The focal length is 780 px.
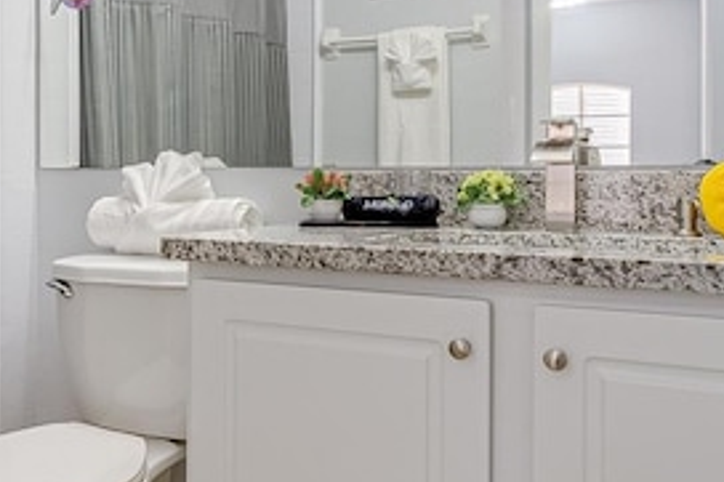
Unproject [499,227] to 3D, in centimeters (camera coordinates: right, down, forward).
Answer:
(24, -3, 149)

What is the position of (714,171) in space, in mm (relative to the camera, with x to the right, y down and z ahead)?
(506, -107, 1248)

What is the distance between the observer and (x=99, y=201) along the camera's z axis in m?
1.78

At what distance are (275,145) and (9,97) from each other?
69cm

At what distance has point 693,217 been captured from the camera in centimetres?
138

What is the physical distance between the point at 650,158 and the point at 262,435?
2.84 ft

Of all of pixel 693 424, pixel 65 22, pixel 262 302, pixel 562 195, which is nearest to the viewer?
pixel 693 424

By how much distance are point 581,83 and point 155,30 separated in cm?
99

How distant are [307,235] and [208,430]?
0.35 metres

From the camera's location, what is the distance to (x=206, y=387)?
3.83ft

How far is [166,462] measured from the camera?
151cm

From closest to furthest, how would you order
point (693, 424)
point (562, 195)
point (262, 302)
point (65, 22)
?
point (693, 424)
point (262, 302)
point (562, 195)
point (65, 22)

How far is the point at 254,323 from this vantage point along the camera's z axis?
44.6 inches

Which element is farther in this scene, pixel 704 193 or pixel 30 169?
pixel 30 169

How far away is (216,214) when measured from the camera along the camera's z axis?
1610mm

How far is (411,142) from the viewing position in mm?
1638

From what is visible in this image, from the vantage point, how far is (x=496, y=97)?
1560mm

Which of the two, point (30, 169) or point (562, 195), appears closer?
point (562, 195)

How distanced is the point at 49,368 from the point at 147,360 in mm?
527

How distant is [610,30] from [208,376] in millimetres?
968

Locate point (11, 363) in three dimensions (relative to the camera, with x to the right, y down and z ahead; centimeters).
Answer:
(-87, 30, 184)

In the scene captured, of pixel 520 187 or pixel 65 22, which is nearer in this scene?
pixel 520 187

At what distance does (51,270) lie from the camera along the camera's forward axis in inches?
71.0
